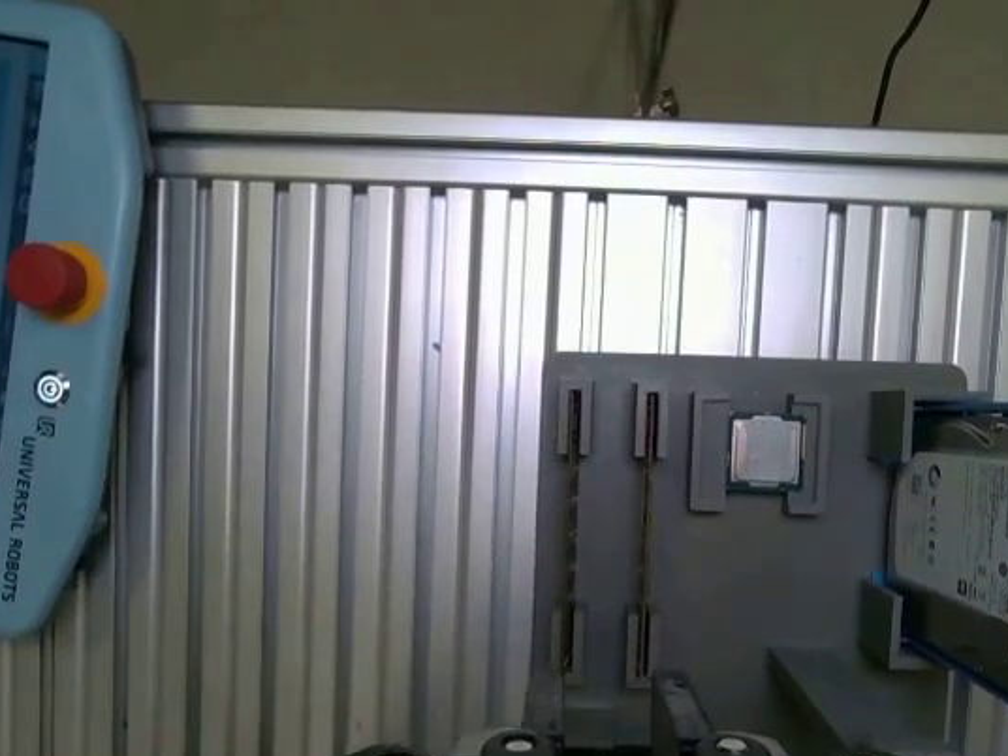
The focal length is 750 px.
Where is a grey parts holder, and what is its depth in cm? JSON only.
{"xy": [749, 582], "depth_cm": 36.7}
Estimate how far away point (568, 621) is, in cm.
35.9
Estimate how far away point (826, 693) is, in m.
0.309
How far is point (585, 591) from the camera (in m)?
0.371
